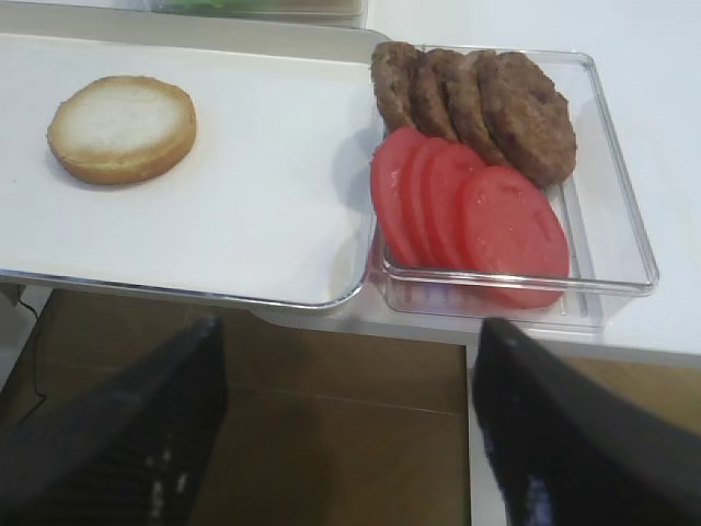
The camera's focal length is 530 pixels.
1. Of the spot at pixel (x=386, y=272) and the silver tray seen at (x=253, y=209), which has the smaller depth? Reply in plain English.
From the camera's viewpoint, the closer of the spot at pixel (x=386, y=272) and the silver tray seen at (x=253, y=209) is the spot at pixel (x=386, y=272).
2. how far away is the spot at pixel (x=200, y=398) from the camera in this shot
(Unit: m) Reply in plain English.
Measured from the camera, the spot at pixel (x=200, y=398) is 0.104 m away.
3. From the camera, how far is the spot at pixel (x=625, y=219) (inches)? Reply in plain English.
The spot at pixel (x=625, y=219) lies at roughly 11.5 in from the camera.
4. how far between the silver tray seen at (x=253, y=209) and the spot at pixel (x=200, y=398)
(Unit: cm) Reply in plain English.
The spot at pixel (x=200, y=398) lies at a distance from the silver tray seen at (x=253, y=209) of about 24.6 cm.
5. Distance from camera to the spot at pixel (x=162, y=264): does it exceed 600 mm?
no
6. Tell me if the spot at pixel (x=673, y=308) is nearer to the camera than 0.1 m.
no
